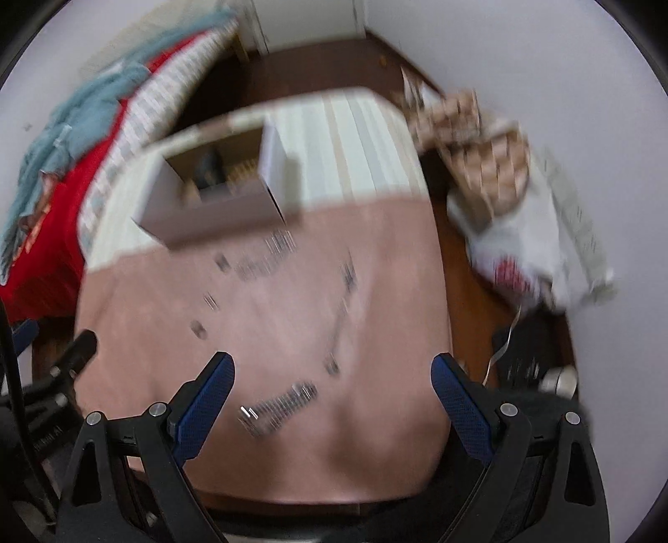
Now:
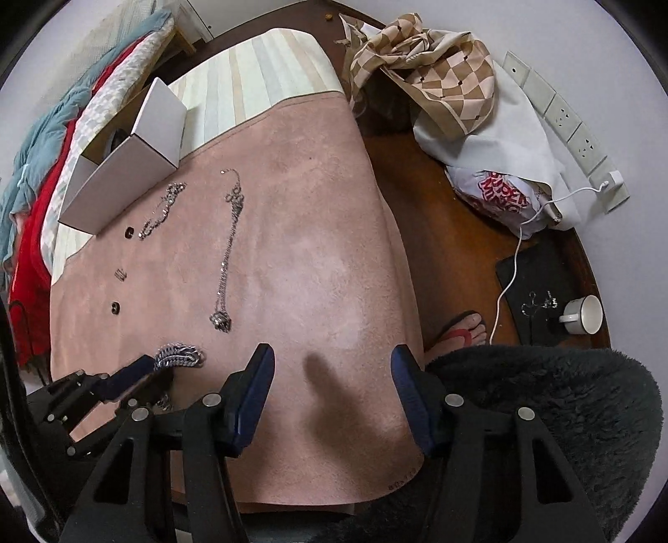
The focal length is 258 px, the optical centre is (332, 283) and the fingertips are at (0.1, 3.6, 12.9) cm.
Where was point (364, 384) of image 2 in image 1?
[435, 420]
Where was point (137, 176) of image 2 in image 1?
[246, 214]
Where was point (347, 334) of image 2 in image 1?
[429, 391]
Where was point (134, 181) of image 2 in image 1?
[238, 217]
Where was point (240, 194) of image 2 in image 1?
[353, 270]
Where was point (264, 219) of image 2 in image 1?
[372, 297]
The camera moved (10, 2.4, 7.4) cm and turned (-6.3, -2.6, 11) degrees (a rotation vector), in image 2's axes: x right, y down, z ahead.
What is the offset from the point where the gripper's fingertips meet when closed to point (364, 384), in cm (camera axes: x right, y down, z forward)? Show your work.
Match in image 1: (435, 420)
Lens distortion: too large to triangulate
Estimated depth ≈ 14.4 cm
Right of the camera ≈ 1.9 cm
Down from the camera ≈ 5.9 cm
Offset = (right, down, depth) - fingertips = (1.9, 5.9, 14.4) - (0.1, 3.6, 12.9) = (1.8, 2.3, 1.5) cm
Between the fingers? no
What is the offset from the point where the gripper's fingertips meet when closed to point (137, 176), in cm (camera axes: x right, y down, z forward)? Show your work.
Match in image 1: (246, 214)
Lens distortion: too large to triangulate
Estimated depth ≈ 19.5 cm
Right of the camera ≈ -20.3 cm
Down from the camera ≈ -11.3 cm
Offset = (right, down, depth) - fingertips = (-20.3, -11.3, 19.5) - (0.1, 3.6, 12.9) = (-20.4, -14.9, 6.6) cm
Between the fingers? no
